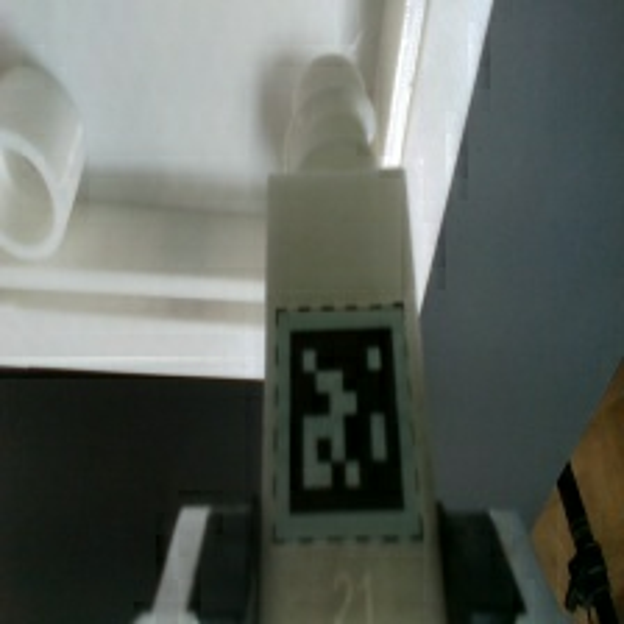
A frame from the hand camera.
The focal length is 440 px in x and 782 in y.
How much distance separates the camera from point [469, 229] (cm)? Return JSON.
Answer: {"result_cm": 22.0}
which one closer to camera, the panel at [168, 266] or point [79, 578]? Return JSON.
Answer: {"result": "panel at [168, 266]"}
Could you figure out which of point [533, 168] and point [410, 29] is farther away? Return JSON.
Answer: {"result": "point [533, 168]"}
When you look at this picture and think about how far things are from the camera, which would you say is nearer, point [143, 427] or point [522, 188]? Return JSON.
Answer: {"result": "point [522, 188]"}
What's the spatial distance between the panel at [168, 266] and point [410, 29] (cm)? Return JSON.
Answer: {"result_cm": 11.2}
